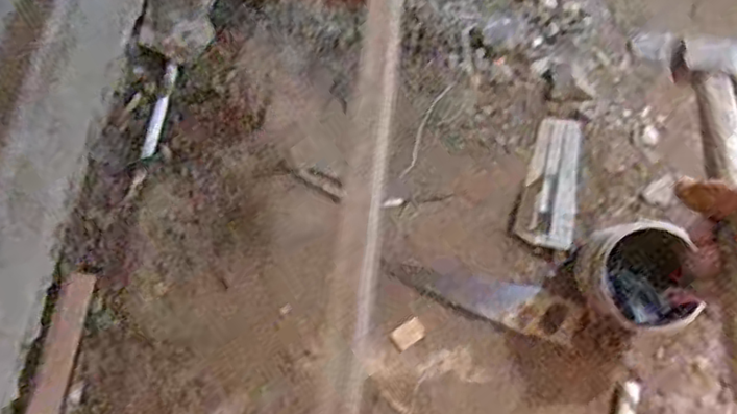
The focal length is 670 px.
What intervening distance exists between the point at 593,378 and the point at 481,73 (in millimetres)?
662

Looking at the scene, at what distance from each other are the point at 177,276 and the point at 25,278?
0.27m

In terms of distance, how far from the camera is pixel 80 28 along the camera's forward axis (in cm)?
148.5

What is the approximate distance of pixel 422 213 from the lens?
1.33 meters

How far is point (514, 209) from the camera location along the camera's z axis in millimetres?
1344

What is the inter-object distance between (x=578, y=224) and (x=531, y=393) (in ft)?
1.08

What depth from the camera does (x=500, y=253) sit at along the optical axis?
1314 millimetres

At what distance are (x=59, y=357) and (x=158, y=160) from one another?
1.492ft

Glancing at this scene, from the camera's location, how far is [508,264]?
1306 mm

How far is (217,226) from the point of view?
138.2 cm

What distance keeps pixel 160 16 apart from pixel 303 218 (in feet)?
2.12

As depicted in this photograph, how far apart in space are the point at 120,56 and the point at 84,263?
0.50 m

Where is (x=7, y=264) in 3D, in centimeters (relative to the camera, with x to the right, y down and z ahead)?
(-61.4, 9.8, 113.8)

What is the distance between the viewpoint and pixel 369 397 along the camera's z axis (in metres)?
1.21

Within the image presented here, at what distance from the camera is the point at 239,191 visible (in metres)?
1.41

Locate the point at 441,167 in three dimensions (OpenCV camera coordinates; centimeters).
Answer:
(14.8, -8.0, 136.4)

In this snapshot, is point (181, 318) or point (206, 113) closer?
point (181, 318)

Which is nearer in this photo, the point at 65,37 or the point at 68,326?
the point at 68,326

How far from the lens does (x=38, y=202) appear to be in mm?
1237

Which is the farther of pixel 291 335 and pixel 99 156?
pixel 99 156

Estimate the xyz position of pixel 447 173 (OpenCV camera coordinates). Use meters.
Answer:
(0.160, -0.068, 1.362)
